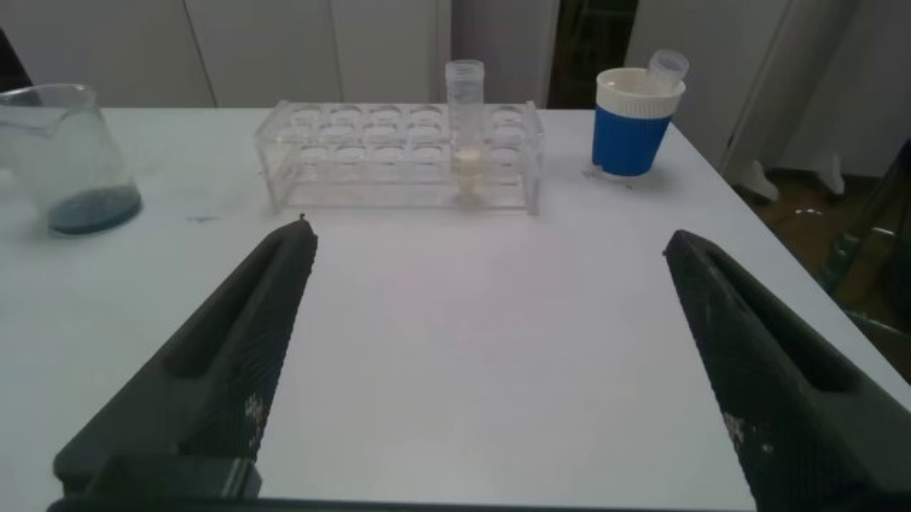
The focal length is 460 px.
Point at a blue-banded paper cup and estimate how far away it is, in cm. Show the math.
Pixel: (634, 114)
Edges: (635, 175), (642, 68)
Size in the image = sqrt((642 - 635)**2 + (175 - 68)**2) = 107 px
True size ~ 10.2 cm
Depth = focal length * true size / size in the image = 460 * 10.2 / 107 = 43.9 cm
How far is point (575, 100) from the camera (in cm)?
244.2
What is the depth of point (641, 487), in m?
0.230
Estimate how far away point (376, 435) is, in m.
0.251
